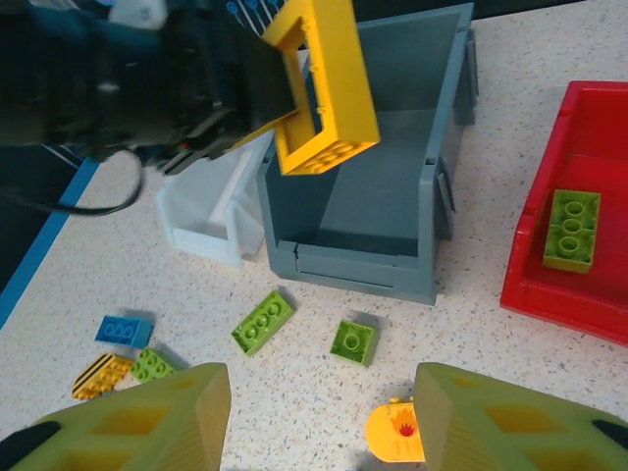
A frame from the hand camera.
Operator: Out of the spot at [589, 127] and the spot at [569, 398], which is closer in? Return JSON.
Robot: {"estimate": "spot at [569, 398]"}
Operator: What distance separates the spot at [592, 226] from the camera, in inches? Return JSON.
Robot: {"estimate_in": 11.9}
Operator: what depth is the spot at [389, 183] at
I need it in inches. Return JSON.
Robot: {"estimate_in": 16.2}
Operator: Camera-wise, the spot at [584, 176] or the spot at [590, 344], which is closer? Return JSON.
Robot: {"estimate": "spot at [590, 344]"}
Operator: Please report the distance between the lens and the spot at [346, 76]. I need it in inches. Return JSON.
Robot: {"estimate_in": 8.6}
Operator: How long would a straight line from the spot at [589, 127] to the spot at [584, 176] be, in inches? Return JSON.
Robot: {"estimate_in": 1.7}
